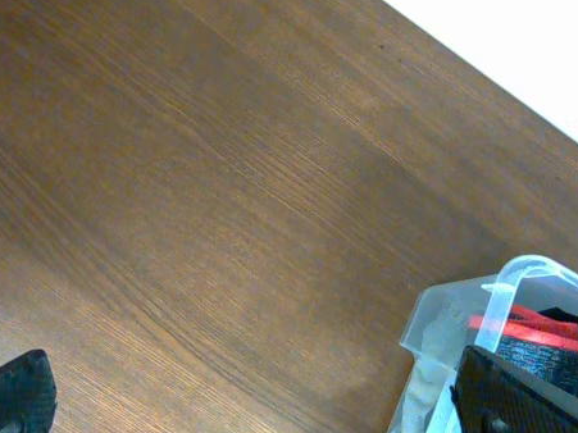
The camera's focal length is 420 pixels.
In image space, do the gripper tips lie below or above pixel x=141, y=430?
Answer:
In the picture, the gripper tips are above pixel x=141, y=430.
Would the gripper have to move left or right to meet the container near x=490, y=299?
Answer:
Looks like right.
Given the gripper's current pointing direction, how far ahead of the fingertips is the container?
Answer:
15.6 cm in the pointing direction.
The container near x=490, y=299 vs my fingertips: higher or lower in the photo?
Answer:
The container near x=490, y=299 is higher in the photo.
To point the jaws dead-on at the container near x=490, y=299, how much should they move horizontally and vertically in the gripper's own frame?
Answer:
Shift 15.4 cm to the right and 9.5 cm down.
